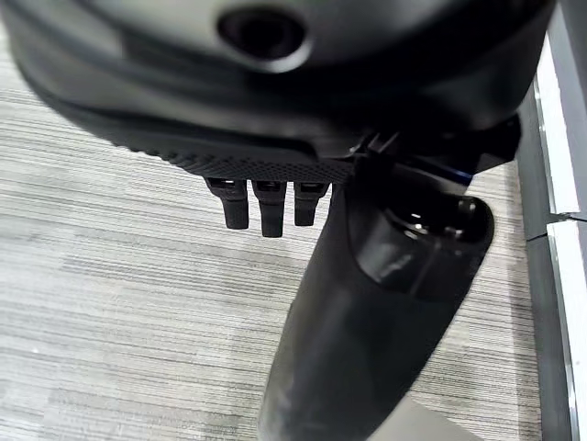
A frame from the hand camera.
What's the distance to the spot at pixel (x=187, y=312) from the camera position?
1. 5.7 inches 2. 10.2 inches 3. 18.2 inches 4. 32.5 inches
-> 3. 18.2 inches
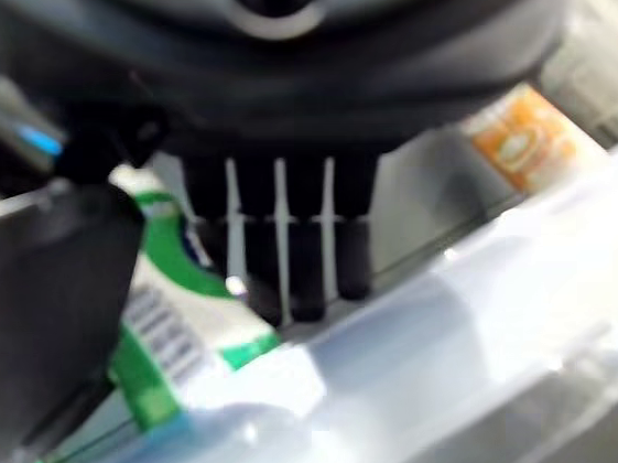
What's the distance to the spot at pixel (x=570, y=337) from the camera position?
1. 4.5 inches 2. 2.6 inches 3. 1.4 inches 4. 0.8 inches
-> 1. 4.5 inches
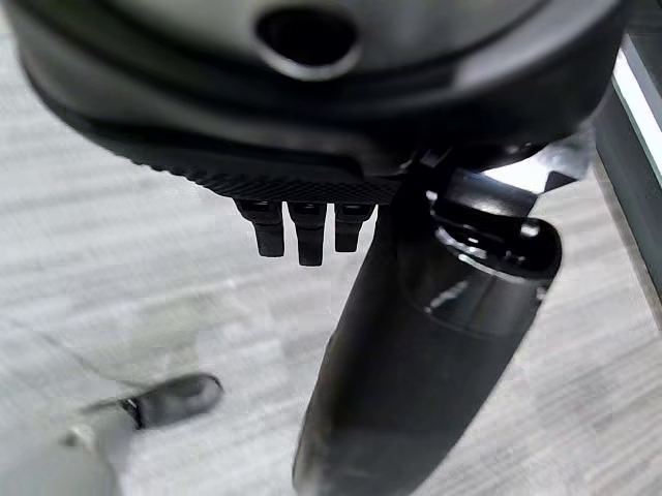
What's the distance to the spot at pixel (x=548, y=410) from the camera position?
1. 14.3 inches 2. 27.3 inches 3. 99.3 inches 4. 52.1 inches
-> 2. 27.3 inches
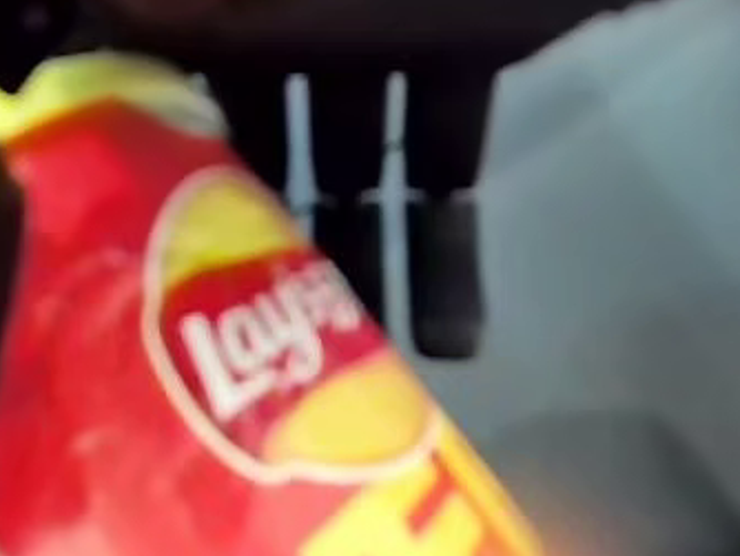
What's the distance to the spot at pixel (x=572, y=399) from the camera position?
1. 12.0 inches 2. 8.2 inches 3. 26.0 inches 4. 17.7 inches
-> 1. 12.0 inches
